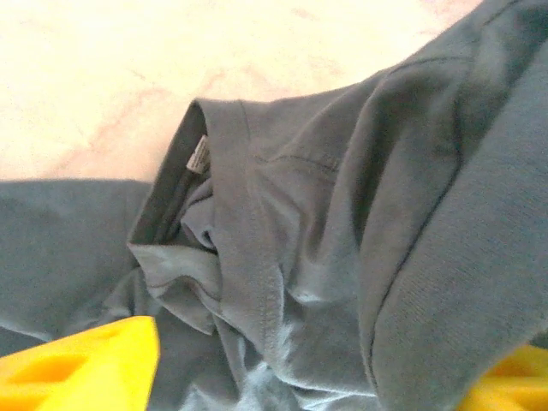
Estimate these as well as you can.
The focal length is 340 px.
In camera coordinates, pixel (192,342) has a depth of one hundred ninety millimetres.
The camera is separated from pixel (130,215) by two hundred nineteen millimetres.
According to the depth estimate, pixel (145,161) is two hundred thirty-nine millimetres from the camera.
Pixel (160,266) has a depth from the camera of one hundred seventy-seven millimetres.
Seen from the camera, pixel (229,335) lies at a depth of one hundred seventy-four millimetres.
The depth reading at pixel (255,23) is three hundred eleven millimetres.
